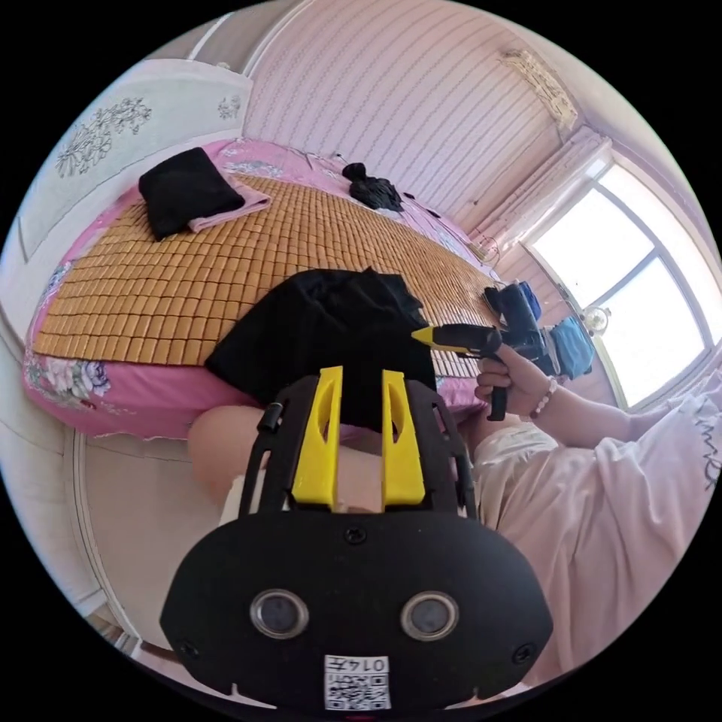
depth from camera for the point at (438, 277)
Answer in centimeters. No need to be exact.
Approximately 73 centimeters

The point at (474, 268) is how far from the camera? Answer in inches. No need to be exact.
Approximately 44 inches

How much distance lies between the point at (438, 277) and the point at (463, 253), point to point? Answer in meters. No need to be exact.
Approximately 0.73 meters

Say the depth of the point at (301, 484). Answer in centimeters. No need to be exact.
Approximately 6 centimeters

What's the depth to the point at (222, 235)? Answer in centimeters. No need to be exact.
Approximately 34 centimeters

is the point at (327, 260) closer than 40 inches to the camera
Yes

